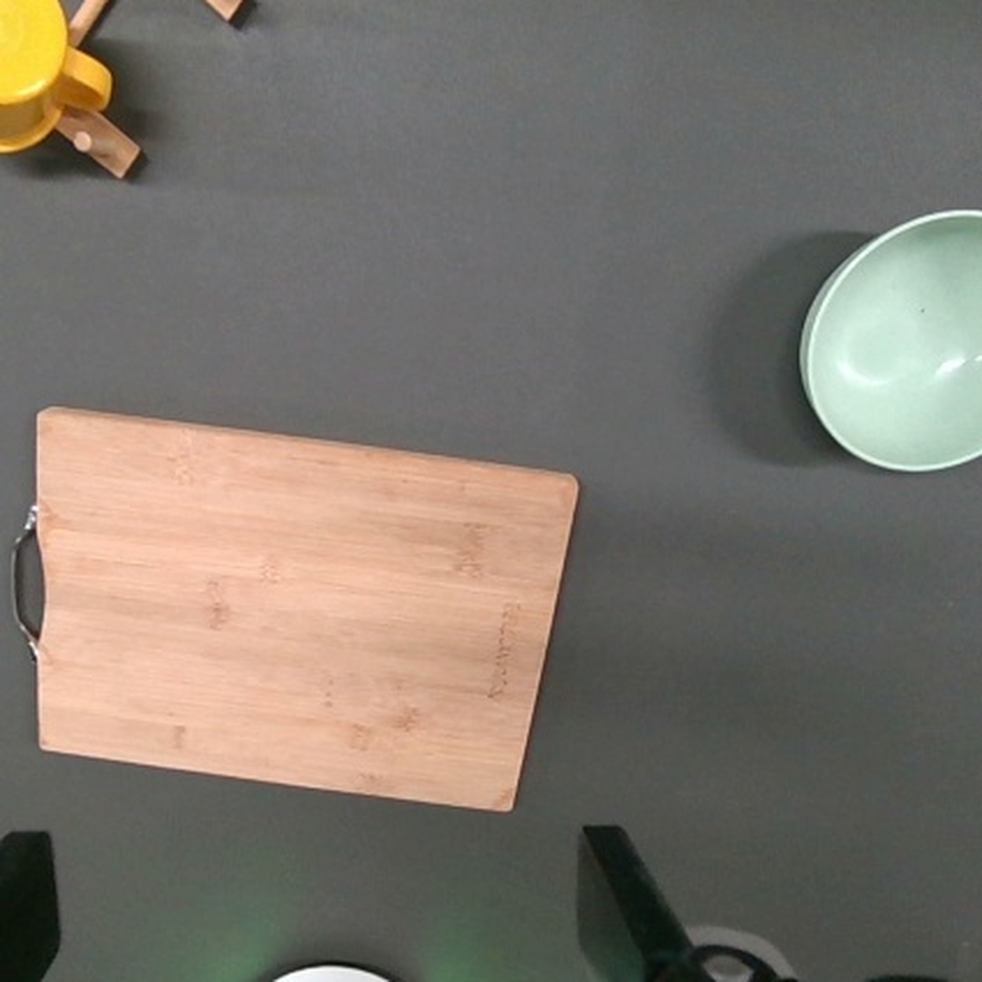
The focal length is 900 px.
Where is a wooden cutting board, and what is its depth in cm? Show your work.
Position in the image: (280, 608)
Edges: (47, 579), (547, 644)
Size in the image = √((547 − 47)² + (644 − 579)²) = 504 px
Actual size ≈ 32.4 cm
Depth = focal length × actual size / size in the image = 900 × 32.4 / 504 = 57.9 cm
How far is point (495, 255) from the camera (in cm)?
51.2
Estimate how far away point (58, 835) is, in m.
0.65
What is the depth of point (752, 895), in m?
0.64
